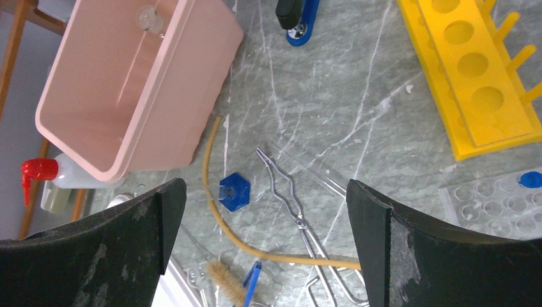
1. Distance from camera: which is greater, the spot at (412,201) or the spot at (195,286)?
the spot at (195,286)
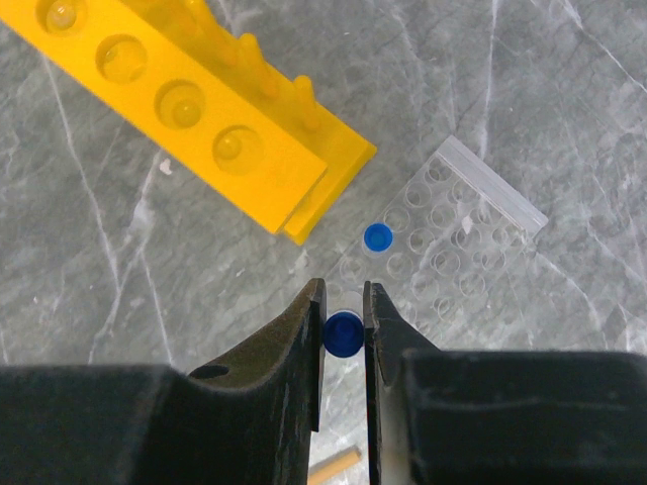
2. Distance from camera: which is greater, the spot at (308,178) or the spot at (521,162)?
the spot at (521,162)
